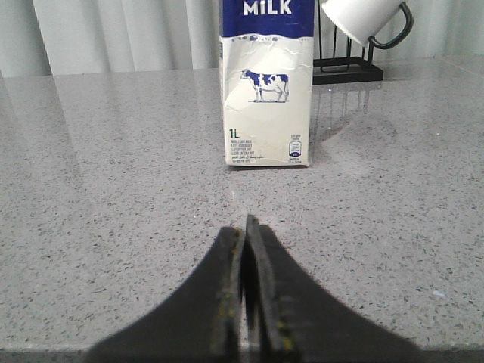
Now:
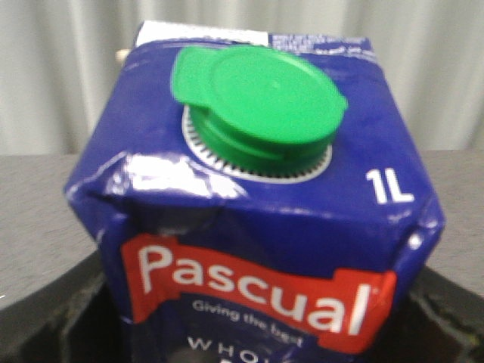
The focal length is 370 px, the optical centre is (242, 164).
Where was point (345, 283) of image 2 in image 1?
out of view
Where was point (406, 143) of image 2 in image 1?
out of view
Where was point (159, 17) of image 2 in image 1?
out of view
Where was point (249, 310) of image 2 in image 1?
out of view
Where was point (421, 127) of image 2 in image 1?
[464, 35]
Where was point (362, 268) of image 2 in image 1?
out of view
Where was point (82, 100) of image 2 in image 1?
[188, 27]
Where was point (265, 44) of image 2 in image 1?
out of view
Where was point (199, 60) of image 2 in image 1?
out of view
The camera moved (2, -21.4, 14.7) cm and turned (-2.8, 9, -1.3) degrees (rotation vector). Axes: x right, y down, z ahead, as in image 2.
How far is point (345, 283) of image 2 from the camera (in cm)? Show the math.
Match in image 1: out of view, so can't triangulate
Estimated depth ≈ 6.3 cm
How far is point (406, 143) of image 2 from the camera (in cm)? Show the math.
Match in image 1: out of view, so can't triangulate
Estimated depth ≈ 6.9 cm
